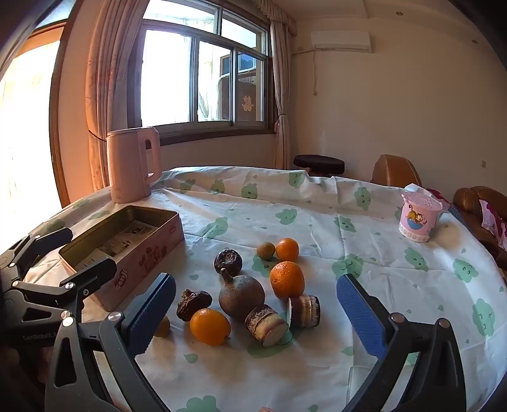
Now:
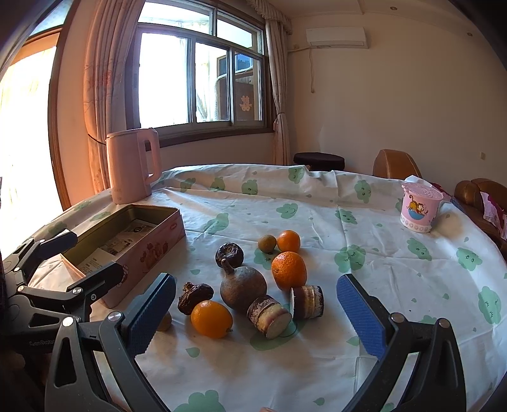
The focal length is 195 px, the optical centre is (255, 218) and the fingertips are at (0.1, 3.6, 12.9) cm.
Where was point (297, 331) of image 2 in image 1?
[293, 339]
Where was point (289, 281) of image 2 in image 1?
[287, 291]
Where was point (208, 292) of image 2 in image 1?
[207, 300]
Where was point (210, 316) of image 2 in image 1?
[209, 323]
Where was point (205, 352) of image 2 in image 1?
[204, 358]
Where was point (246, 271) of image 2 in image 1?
[244, 280]
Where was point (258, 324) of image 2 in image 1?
[255, 333]
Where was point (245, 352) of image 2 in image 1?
[242, 359]
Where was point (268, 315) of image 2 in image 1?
[266, 324]
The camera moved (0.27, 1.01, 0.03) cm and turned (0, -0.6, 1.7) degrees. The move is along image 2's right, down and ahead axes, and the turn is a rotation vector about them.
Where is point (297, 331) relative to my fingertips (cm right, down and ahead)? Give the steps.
In image 1: (293, 339)
Lens distortion: too large to triangulate
Estimated depth ~ 16.3 cm
Right of the camera ~ 4.1 cm
Down from the camera ~ 10.9 cm
Offset = (right, down, depth) - fingertips = (4.1, 10.9, 16.3) - (0.1, 3.6, 12.9) = (4.0, 7.3, 3.4) cm
Between the fingers? no
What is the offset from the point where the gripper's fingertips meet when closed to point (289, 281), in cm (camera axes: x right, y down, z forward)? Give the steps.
In image 1: (287, 291)
Lens distortion: small
With the camera's turn undone = (287, 291) rotated by (0, 0.6, -1.7) degrees = (291, 290)
Parallax in y = 290 - 281 = 9 px, too small to triangulate
Estimated depth ~ 19.0 cm
Right of the camera ~ 3.4 cm
Down from the camera ~ 6.5 cm
Offset = (right, down, depth) - fingertips = (3.4, 6.5, 19.0) - (0.1, 3.6, 12.9) = (3.3, 2.9, 6.1) cm
Between the fingers? no
